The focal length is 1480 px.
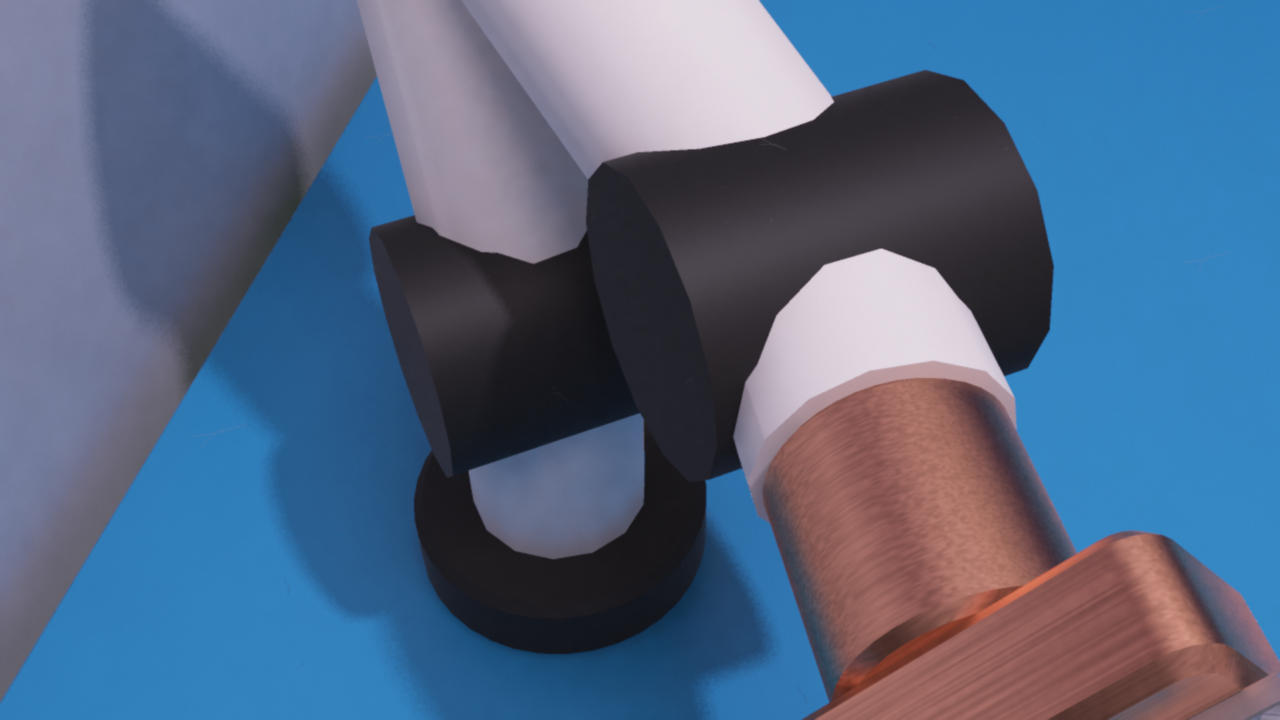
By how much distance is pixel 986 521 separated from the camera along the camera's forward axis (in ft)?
1.074

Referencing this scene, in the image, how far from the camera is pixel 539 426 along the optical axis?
51.3cm

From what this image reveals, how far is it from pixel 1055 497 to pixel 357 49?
1.611 ft

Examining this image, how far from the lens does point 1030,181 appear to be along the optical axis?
0.396 metres

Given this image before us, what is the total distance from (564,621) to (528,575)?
24 mm

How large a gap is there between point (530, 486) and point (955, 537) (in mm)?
263

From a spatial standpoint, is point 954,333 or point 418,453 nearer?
point 954,333

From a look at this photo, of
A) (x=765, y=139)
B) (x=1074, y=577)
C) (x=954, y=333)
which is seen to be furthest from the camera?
(x=765, y=139)

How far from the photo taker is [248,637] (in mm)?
615

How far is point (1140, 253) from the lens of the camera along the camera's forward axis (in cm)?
75.8

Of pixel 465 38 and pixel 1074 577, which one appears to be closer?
pixel 1074 577

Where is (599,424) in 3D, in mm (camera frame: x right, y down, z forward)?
(-15, 23, 530)

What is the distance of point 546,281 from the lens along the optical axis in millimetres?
497

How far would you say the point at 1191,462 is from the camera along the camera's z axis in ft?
2.188

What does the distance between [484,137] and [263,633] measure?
0.252 meters

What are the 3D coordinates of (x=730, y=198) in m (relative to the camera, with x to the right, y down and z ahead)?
(0.023, -0.042, 0.382)

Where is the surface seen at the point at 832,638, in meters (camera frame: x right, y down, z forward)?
(0.043, 0.063, 0.333)

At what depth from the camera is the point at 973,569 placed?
0.318 metres

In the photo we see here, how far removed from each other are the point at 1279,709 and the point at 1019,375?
1.409 feet

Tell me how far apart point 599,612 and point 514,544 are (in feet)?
0.146

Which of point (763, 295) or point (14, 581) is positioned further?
point (14, 581)

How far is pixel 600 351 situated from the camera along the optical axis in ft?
1.650

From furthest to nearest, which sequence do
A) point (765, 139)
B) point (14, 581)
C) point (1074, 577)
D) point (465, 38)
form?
point (14, 581) → point (465, 38) → point (765, 139) → point (1074, 577)
